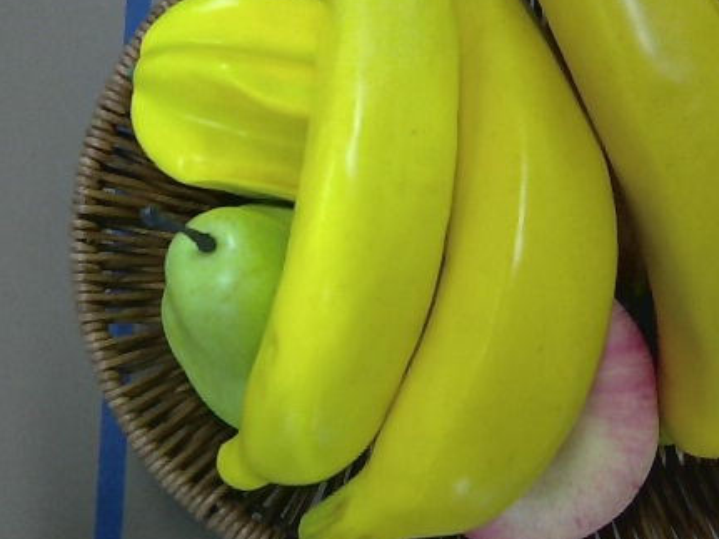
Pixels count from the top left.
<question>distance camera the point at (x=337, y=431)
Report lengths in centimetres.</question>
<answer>17.7 centimetres from the camera.</answer>
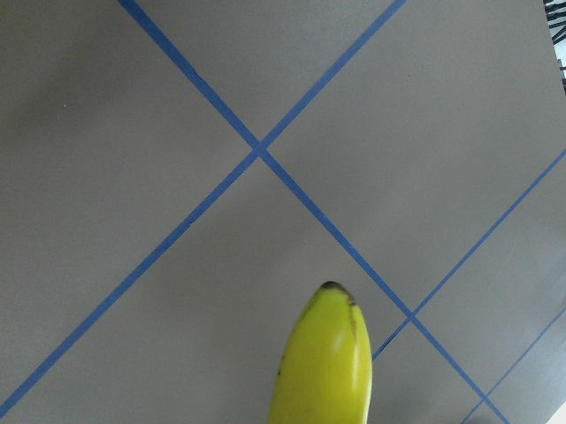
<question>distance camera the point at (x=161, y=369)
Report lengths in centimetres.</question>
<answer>47.1 centimetres from the camera.</answer>
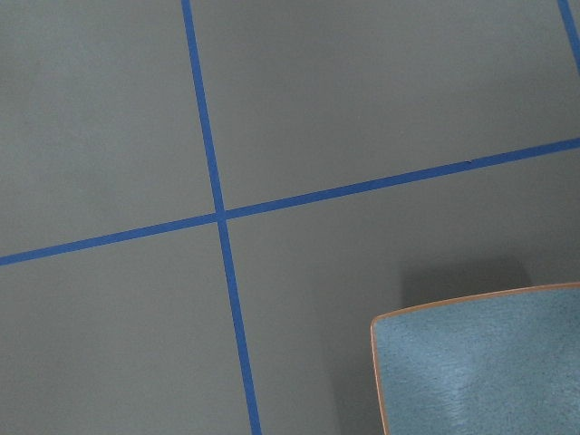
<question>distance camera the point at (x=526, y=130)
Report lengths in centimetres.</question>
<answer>43.4 centimetres from the camera.</answer>
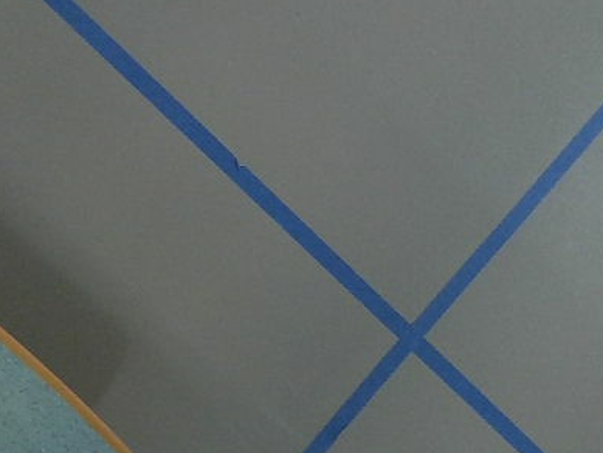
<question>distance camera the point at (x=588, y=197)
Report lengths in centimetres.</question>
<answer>42.2 centimetres from the camera.</answer>
